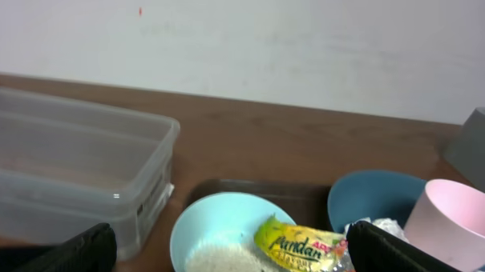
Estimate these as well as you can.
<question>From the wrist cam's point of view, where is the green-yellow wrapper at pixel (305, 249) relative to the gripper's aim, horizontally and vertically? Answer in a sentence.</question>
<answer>Centering the claw on the green-yellow wrapper at pixel (305, 249) means moving it 0.062 m to the right and 0.097 m down.</answer>
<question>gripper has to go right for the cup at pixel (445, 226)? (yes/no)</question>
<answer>Yes.</answer>
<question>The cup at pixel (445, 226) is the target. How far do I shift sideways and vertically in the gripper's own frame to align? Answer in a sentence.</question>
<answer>The sideways and vertical offset from the gripper's axis to the cup at pixel (445, 226) is 0.188 m to the right and 0.091 m down.</answer>
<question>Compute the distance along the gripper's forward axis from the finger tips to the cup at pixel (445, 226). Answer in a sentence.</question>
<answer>The gripper's remaining advance to be level with the cup at pixel (445, 226) is 0.100 m.</answer>
